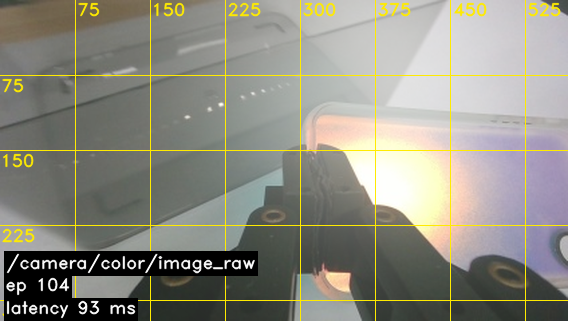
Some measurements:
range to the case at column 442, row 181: 0.155 m
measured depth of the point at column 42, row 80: 0.216 m
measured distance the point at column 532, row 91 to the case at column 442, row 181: 0.194 m
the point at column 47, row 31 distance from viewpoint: 0.246 m
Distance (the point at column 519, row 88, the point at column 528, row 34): 0.104 m
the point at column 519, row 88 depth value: 0.264 m
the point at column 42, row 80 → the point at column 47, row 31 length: 0.063 m
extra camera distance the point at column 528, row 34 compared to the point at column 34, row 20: 0.062 m
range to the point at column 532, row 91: 0.263 m
